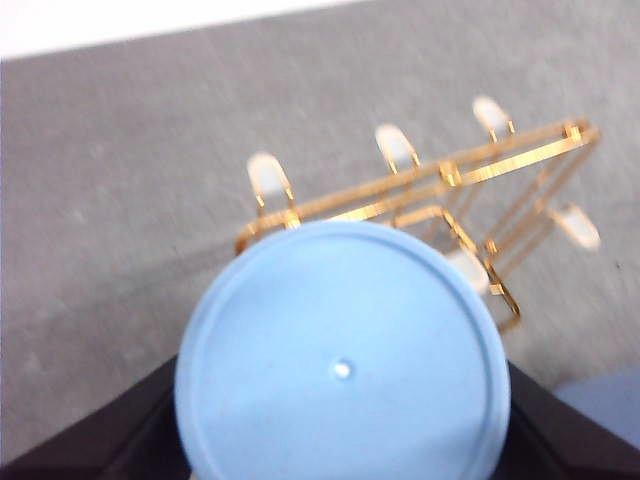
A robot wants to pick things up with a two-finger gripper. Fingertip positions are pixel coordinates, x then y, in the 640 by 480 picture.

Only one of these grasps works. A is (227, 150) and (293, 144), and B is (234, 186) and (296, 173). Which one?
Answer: B

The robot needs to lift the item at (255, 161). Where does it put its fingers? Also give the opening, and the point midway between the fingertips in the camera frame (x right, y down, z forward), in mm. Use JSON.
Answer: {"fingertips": [[240, 186], [291, 174]], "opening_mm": 51, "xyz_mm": [-65, -58, 440]}

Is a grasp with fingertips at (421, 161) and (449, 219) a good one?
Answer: Yes

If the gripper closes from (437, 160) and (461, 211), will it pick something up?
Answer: Yes

